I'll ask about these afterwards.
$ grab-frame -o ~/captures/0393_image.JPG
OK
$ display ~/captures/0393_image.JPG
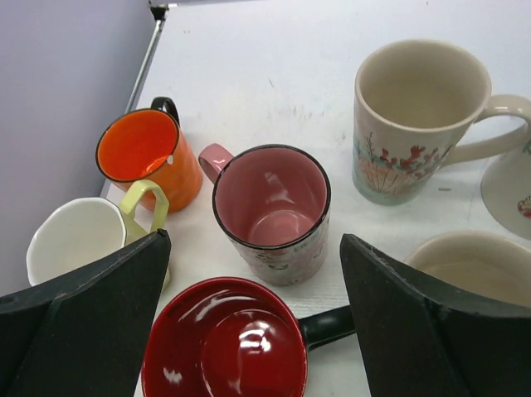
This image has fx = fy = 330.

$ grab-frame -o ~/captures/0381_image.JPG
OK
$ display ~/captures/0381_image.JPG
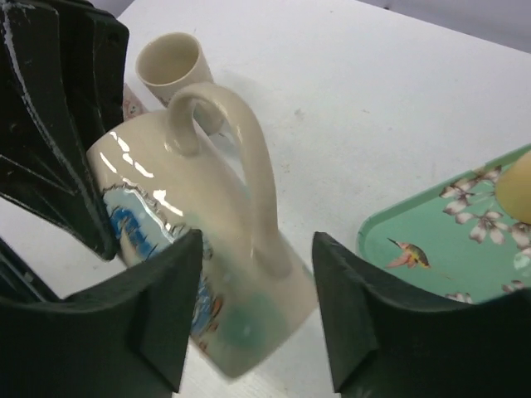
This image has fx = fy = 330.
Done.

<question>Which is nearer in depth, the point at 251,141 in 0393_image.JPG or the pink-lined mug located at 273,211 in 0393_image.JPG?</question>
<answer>pink-lined mug located at 273,211 in 0393_image.JPG</answer>
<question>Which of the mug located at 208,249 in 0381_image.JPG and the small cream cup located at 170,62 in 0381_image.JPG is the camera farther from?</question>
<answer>small cream cup</answer>
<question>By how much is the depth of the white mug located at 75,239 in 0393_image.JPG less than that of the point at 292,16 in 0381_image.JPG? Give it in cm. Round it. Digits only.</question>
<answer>33</answer>
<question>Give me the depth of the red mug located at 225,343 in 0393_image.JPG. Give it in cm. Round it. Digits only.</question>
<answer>28</answer>
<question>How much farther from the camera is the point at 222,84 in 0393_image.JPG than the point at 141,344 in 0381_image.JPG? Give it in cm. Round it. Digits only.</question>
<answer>38</answer>
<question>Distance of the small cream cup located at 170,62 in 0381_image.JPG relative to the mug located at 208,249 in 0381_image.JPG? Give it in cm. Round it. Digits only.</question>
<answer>41</answer>
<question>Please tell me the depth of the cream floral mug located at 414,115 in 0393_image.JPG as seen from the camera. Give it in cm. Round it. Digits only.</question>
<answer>30</answer>
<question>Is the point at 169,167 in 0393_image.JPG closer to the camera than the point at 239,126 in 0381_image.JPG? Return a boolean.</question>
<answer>False</answer>
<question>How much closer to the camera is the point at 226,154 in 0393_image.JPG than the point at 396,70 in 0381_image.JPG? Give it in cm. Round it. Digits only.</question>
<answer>25</answer>
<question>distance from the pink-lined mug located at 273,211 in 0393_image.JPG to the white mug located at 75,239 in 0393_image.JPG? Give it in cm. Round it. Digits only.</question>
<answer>18</answer>
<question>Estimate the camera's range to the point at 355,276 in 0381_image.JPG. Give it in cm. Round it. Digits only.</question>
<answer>9</answer>
